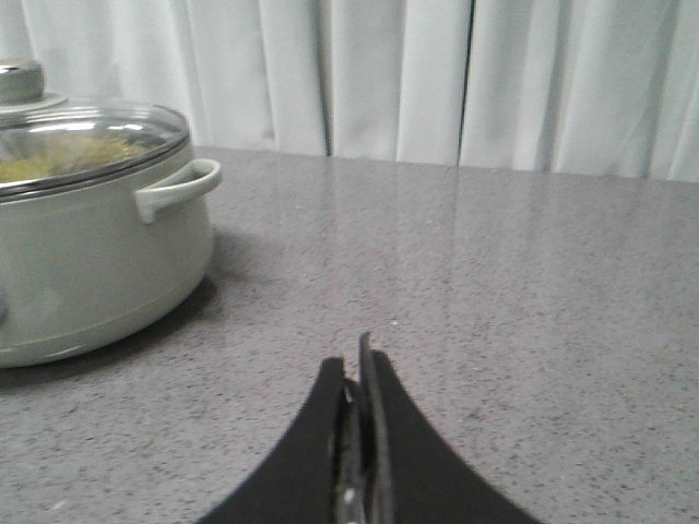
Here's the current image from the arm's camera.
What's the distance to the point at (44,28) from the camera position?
Estimated at 34.0 inches.
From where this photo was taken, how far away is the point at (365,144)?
Looks like 31.5 inches.
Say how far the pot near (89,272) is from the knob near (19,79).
Around 8.1 inches, point to point.
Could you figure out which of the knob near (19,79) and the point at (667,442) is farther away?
Probably the knob near (19,79).
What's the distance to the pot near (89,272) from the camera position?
It's about 14.1 inches away.
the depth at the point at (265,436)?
The depth is 13.0 inches.
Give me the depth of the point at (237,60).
The depth is 31.2 inches.
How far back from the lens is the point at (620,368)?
14.9 inches.
